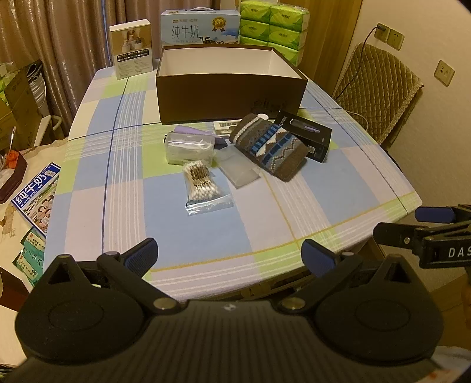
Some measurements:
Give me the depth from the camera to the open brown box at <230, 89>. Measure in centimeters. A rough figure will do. Roughly 44cm
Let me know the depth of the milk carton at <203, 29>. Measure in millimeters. Roughly 605mm
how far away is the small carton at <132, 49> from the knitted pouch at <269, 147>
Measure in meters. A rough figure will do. Roughly 0.56m
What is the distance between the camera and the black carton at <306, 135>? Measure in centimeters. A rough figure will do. Roughly 42cm
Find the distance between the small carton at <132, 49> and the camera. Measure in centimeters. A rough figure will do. Roughly 55cm
